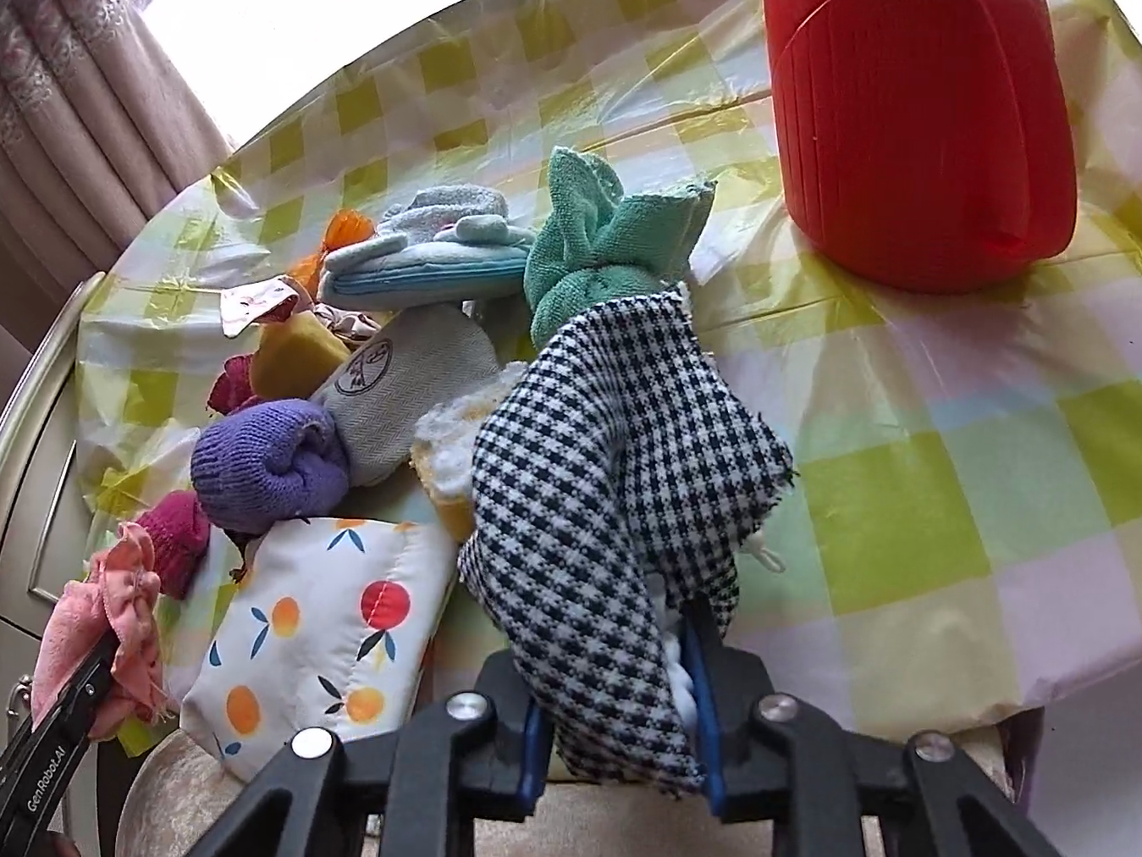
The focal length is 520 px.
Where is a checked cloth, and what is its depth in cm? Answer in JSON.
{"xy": [610, 492], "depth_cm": 8.9}
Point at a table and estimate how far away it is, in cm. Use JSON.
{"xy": [1042, 475], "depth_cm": 14.1}
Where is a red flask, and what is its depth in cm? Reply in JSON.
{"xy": [915, 102], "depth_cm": 12.3}
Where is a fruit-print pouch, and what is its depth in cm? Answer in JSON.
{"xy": [322, 627], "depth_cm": 14.8}
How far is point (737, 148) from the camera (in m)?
0.294
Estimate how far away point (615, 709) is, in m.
0.079
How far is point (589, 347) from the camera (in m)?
0.106
